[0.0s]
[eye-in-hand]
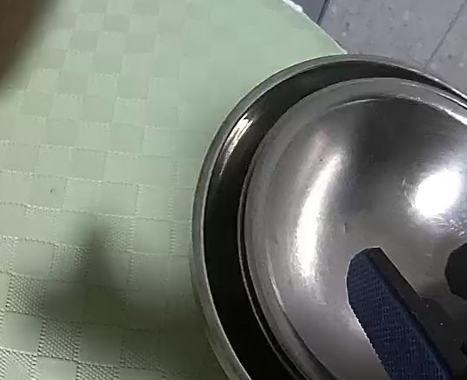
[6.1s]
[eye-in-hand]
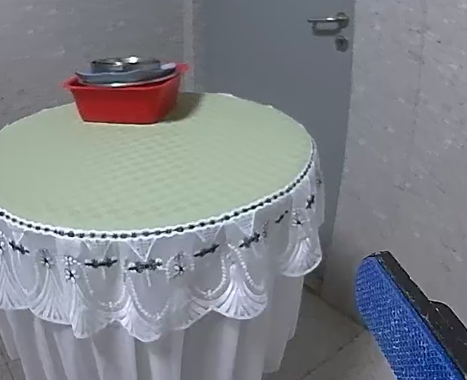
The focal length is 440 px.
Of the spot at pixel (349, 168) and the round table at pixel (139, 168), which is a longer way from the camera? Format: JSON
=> {"estimate": "spot at pixel (349, 168)"}
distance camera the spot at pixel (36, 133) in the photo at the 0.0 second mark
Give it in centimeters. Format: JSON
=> {"estimate_cm": 19.8}
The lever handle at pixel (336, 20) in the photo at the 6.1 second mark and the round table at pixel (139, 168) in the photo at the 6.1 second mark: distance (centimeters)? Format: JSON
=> {"estimate_cm": 96.8}
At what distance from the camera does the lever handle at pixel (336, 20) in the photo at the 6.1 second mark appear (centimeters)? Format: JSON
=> {"estimate_cm": 136.3}
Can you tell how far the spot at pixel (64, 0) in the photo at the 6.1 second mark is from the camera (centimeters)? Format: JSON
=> {"estimate_cm": 147.3}
